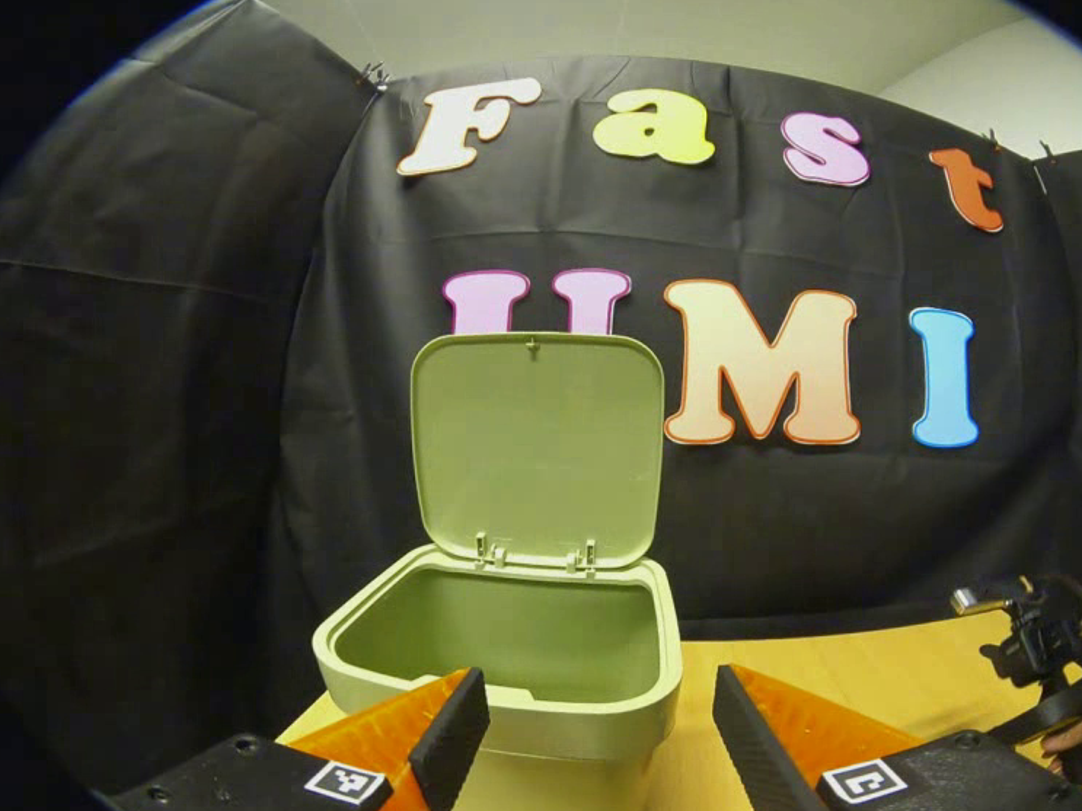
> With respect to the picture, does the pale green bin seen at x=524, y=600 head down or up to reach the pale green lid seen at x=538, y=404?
up
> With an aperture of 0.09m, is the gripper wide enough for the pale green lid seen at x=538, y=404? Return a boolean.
false
